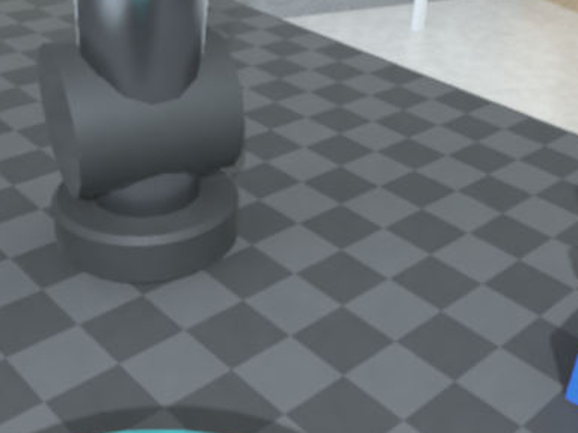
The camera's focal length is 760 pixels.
viewer distance to the point at (x=242, y=113): 46 centimeters
camera range to the point at (x=367, y=246): 52 centimeters
lens-to-point at (x=80, y=46) distance: 42 centimeters
range the point at (x=80, y=46) to the point at (x=215, y=190): 13 centimeters
the point at (x=141, y=67) depth from viewpoint: 41 centimeters
distance camera to the point at (x=215, y=190): 51 centimeters
